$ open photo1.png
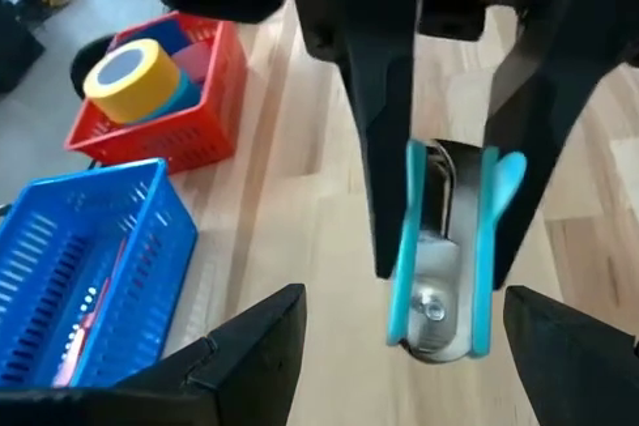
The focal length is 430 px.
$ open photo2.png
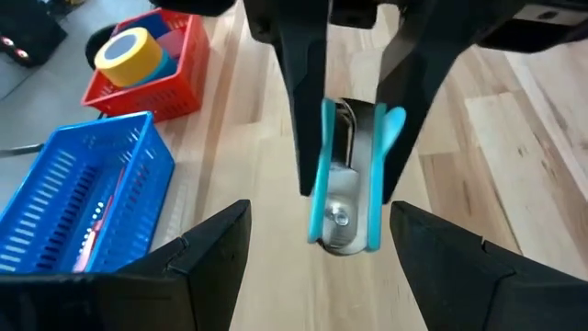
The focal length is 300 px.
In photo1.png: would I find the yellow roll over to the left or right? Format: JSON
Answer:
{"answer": "left"}
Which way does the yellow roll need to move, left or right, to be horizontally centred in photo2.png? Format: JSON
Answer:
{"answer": "right"}
